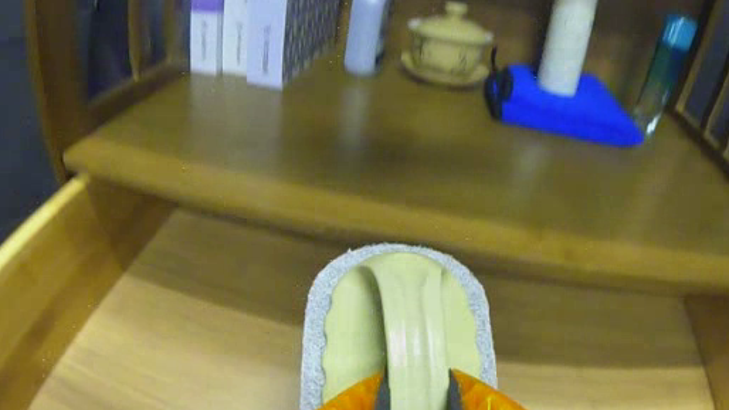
If the pale green scrubbing brush at (407, 331) stays put, which way does the folded blue cloth at (579, 112) go to reach it, right or left? Answer in JSON. Answer: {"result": "left"}
In this photo, which way must the pale green scrubbing brush at (407, 331) travel vertically to reach the white pump bottle at (570, 23): up or down? Answer in JSON. Answer: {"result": "up"}
Toward the folded blue cloth at (579, 112): must the small white bottle at (368, 19) shift left or right in the frame? Answer in JSON. Answer: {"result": "right"}
